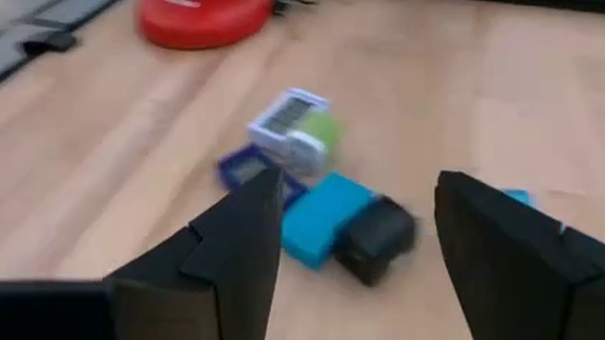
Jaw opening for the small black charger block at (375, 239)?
Roughly 3.0 centimetres.
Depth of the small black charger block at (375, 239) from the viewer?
Roughly 25.1 centimetres.
